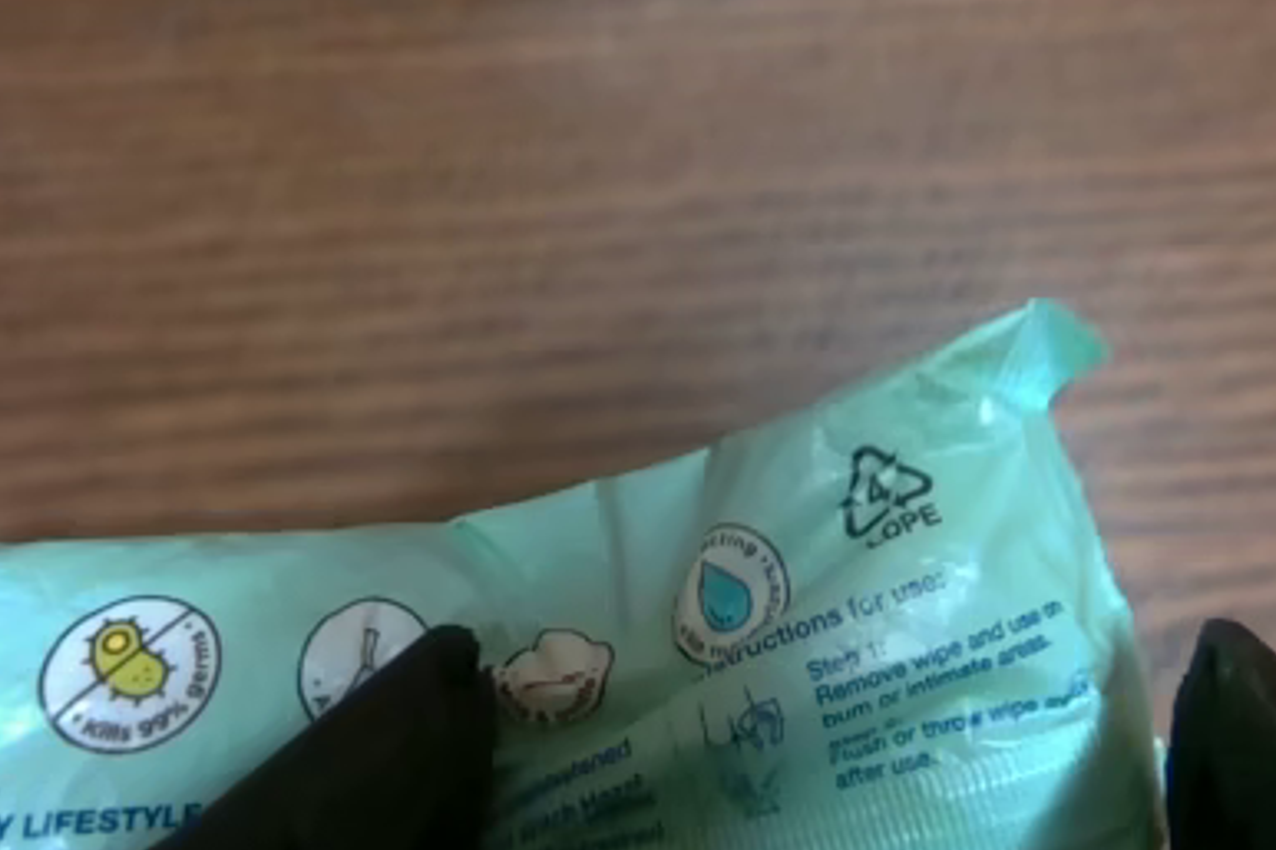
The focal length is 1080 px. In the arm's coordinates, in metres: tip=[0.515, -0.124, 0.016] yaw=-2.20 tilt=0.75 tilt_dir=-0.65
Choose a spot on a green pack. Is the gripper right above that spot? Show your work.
Green pack: pixel (804, 620)
Where the gripper would land: (750, 693)
Error right in the picture: about 0.004 m
Error up in the picture: about 0.006 m
Picture right, in the arm's axes = (cos(yaw), sin(yaw)) = (cos(-2.20), sin(-2.20)) = (-0.589, -0.808)
Picture up, in the arm's axes = (-sin(yaw), cos(yaw)) = (0.808, -0.589)
Move = error right * picture right + error up * picture up = 0.004 * (-0.589, -0.808) + 0.006 * (0.808, -0.589) = (0.002, -0.007) m
Target = tip + move = (0.515, -0.124) + (0.002, -0.007) = (0.517, -0.131) m
Length of the move = sqrt(0.002^2 + (-0.007)^2) = 0.007 m
Lined up (within 0.02 m)? 0.007 < 0.02, so yes
